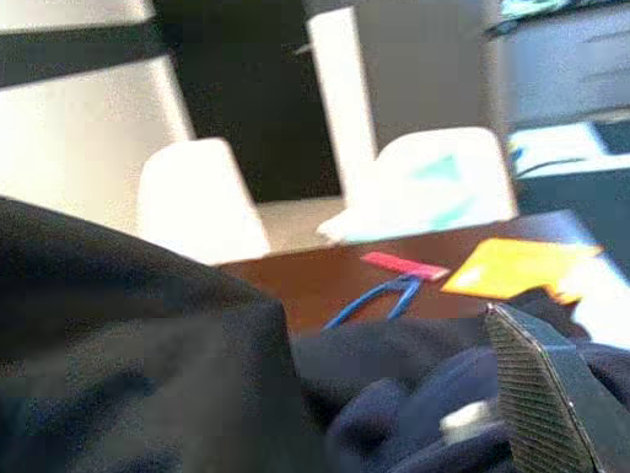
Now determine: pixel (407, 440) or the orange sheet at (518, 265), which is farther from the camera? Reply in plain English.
Probably the orange sheet at (518, 265).
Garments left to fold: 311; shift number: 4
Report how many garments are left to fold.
311 garments
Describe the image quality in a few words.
blurry and grainy, with overexposed bright areas
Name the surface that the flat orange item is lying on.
a brown table
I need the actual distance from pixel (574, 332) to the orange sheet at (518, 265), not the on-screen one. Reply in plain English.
roughly 16.4 cm
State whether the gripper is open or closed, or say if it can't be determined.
It can't be determined, because the view doesn't clearly show both fingers.
